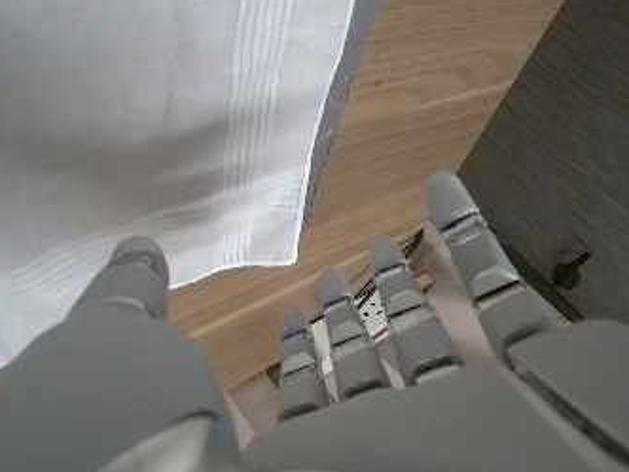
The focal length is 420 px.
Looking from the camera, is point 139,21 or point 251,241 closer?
point 139,21

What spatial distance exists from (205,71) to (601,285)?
1668 mm

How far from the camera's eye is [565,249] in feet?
5.106

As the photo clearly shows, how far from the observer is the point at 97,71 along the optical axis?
6.39 inches

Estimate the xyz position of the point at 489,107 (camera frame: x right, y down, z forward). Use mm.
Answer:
(154, -104, 410)

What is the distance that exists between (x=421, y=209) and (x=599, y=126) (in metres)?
1.215

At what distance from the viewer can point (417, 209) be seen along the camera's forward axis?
477 millimetres

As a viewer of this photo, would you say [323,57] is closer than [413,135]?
Yes

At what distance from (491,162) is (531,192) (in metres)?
0.172

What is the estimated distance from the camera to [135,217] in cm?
22.2

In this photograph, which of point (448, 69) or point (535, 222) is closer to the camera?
point (448, 69)

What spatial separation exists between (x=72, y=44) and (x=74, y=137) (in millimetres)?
36

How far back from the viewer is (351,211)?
37.8cm

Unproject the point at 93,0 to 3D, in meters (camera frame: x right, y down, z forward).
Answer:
(-0.077, -0.074, 0.147)

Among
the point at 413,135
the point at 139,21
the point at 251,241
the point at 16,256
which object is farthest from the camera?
the point at 413,135

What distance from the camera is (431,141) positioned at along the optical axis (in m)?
0.381

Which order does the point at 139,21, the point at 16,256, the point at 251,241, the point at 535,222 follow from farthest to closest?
1. the point at 535,222
2. the point at 251,241
3. the point at 16,256
4. the point at 139,21

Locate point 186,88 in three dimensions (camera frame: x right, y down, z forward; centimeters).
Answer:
(-5.9, -6.0, 19.2)

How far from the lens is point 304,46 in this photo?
222mm

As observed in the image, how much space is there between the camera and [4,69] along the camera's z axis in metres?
0.141

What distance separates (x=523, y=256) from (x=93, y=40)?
68.36 inches

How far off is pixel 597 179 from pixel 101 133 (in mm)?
1602

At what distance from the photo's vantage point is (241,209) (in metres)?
0.276
